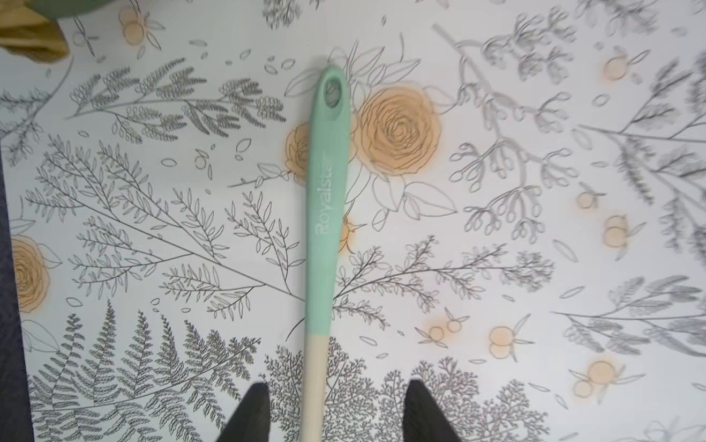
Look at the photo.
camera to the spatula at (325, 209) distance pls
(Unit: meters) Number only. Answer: 0.166
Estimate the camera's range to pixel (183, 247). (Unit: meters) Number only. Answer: 0.182
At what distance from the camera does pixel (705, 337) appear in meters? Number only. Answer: 0.177
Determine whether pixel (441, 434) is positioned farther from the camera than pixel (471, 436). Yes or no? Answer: No.
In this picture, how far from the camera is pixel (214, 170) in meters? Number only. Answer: 0.175
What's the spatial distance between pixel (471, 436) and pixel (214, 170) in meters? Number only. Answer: 0.177
